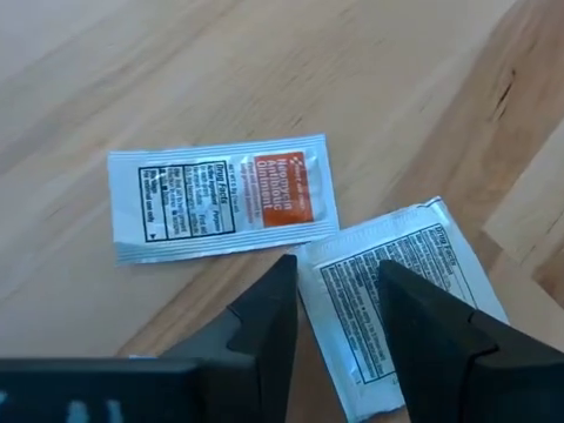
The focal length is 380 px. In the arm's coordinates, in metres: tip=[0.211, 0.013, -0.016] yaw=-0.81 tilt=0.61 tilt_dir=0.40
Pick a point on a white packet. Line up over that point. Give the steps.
White packet: at (355, 308)
Where the gripper would land: (343, 282)
Error right in the picture ≈ 0.002 m
Error up in the picture ≈ -0.007 m
Picture right, in the arm's axes = (cos(yaw), sin(yaw)) = (cos(-0.81), sin(-0.81)) = (0.689, -0.724)
Picture up, in the arm's axes = (-sin(yaw), cos(yaw)) = (0.724, 0.689)
Move = error right × picture right + error up × picture up = 0.002 × (0.689, -0.724) + (-0.007) × (0.724, 0.689) = (-0.004, -0.006) m
New position = tip + move = (0.211, 0.013) + (-0.004, -0.006) = (0.207, 0.007) m
Distance to move = √((-0.004)² + (-0.006)²) = 0.007 m
Already lined up (within 0.02 m)? 0.007 < 0.02, so yes
